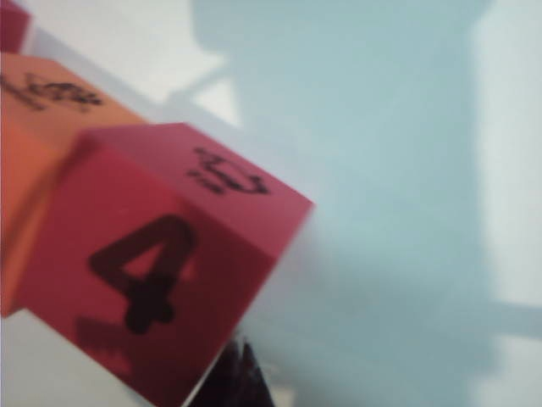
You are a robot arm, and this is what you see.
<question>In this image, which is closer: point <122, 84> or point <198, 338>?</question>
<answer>point <198, 338></answer>
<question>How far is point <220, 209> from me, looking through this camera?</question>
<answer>0.085 m</answer>
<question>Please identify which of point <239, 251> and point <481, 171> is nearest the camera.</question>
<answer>point <239, 251></answer>
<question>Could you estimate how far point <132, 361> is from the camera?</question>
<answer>0.092 m</answer>
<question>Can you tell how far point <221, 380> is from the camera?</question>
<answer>0.080 m</answer>
